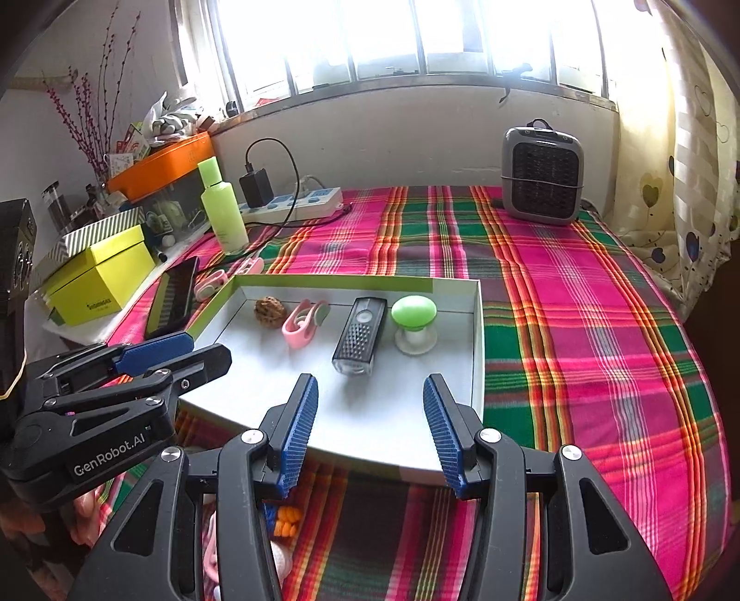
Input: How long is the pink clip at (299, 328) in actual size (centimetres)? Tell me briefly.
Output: A ruler laid along the pink clip at (299, 328) would read about 4.5 cm.
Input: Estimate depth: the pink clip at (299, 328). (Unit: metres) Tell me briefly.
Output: Looking through the camera, the pink clip at (299, 328) is about 0.232 m away.
